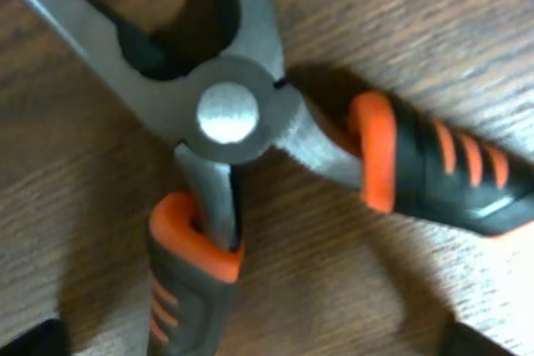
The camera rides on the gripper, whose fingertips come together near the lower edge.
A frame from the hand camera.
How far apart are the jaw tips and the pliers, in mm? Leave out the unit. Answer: 55
